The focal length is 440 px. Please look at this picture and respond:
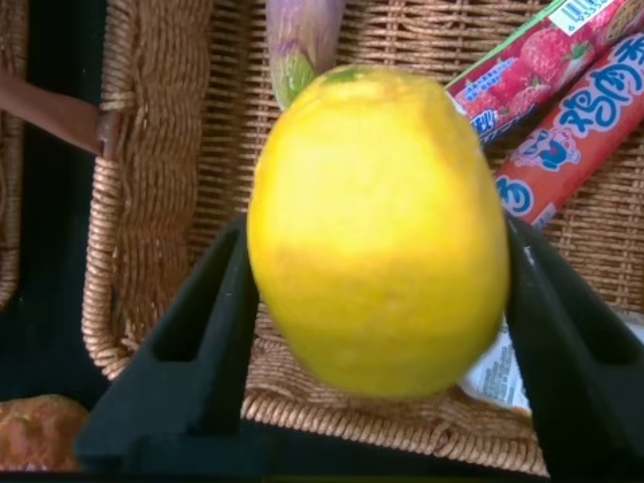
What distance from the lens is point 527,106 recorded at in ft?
0.559

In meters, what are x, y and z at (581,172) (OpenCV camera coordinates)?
(0.101, -0.027, 0.163)

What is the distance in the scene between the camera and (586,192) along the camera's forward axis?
18.8 cm

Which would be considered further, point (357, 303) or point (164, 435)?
point (357, 303)

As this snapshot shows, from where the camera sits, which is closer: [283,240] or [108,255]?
[283,240]

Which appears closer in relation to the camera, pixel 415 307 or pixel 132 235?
pixel 415 307

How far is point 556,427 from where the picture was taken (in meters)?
0.084

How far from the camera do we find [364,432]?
0.484 ft

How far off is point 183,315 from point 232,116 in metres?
0.147

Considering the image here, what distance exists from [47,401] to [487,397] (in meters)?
0.219

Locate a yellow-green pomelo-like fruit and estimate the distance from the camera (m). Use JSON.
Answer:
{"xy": [376, 230], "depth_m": 0.087}

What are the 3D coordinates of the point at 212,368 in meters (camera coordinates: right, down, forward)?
(-0.020, 0.023, 0.079)

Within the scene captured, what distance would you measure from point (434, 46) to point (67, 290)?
22.9cm

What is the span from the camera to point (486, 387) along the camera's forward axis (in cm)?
16.0

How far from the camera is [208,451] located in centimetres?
6.2

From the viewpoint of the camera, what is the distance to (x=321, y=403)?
0.517 feet

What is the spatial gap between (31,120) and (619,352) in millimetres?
171

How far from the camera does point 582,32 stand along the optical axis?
0.162 metres
